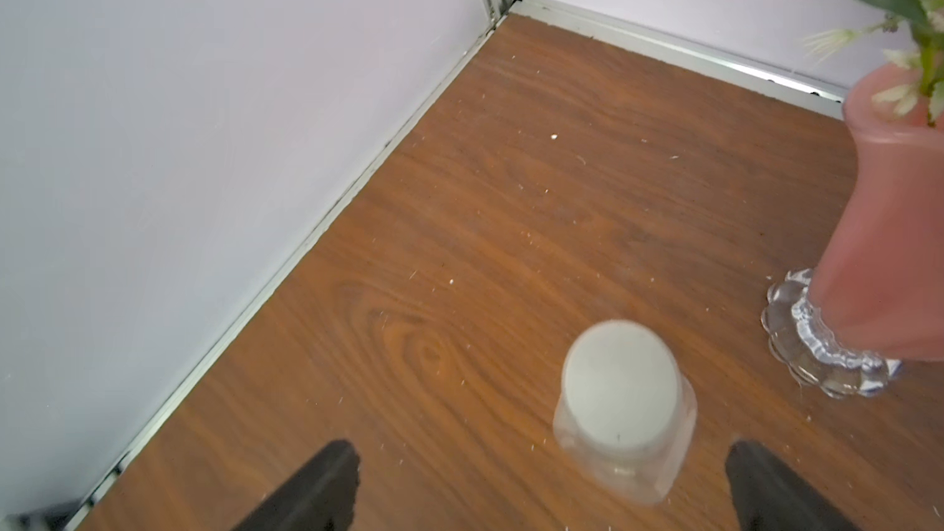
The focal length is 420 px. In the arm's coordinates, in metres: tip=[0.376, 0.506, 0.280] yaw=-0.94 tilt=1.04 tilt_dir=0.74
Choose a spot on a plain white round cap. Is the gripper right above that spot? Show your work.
Plain white round cap: at (622, 389)
Where the gripper would land: (585, 498)
Error right in the image: about 0.024 m
Error up in the image: about 0.023 m
Image right, in the arm's axes = (cos(yaw), sin(yaw)) = (cos(-0.94), sin(-0.94)) = (0.590, -0.808)
Image up, in the arm's axes = (-sin(yaw), cos(yaw)) = (0.808, 0.590)
Move = error right * image right + error up * image up = 0.024 * (0.590, -0.808) + 0.023 * (0.808, 0.590) = (0.033, -0.006) m
Goal = tip + move = (0.376, 0.506) + (0.033, -0.006) = (0.409, 0.500) m
Length of the move = sqrt(0.033^2 + (-0.006)^2) = 0.034 m
Lined up (within 0.02 m)? 0.034 >= 0.02, so no
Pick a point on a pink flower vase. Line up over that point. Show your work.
Pink flower vase: at (938, 262)
Where the gripper would land: (585, 498)
Error right in the image: about 0.136 m
Error up in the image: about 0.061 m
Image right, in the arm's axes = (cos(yaw), sin(yaw)) = (cos(-0.94), sin(-0.94)) = (0.590, -0.808)
Image up, in the arm's axes = (-sin(yaw), cos(yaw)) = (0.808, 0.590)
Move = error right * image right + error up * image up = 0.136 * (0.590, -0.808) + 0.061 * (0.808, 0.590) = (0.130, -0.074) m
Goal = tip + move = (0.376, 0.506) + (0.130, -0.074) = (0.506, 0.432) m
Length of the move = sqrt(0.130^2 + (-0.074)^2) = 0.150 m
Lined up before the move (within 0.02 m)? 0.150 >= 0.02, so no
